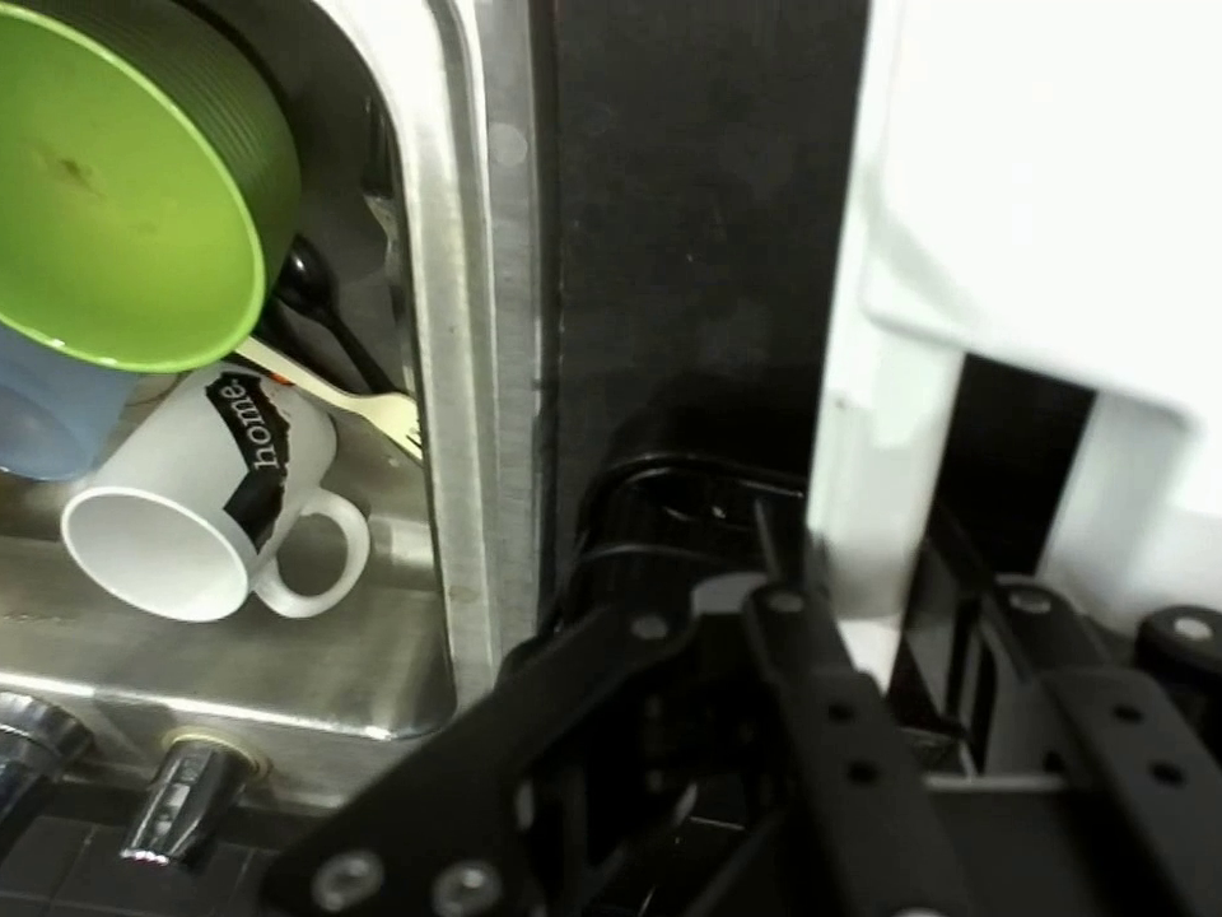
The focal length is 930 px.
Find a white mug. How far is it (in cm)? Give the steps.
Pixel: (196, 496)
Edge pixels: (139, 427), (323, 611)
Apparent span = √((323 − 139)² + (611 − 427)²) = 260 px
True span ≈ 12.3 cm
Depth = focal length × true span / apparent span = 930 × 12.3 / 260 = 44.0 cm
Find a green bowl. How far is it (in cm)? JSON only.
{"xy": [61, 190], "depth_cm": 36.3}
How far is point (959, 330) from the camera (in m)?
0.123
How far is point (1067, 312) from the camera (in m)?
0.118
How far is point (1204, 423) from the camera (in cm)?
12.2
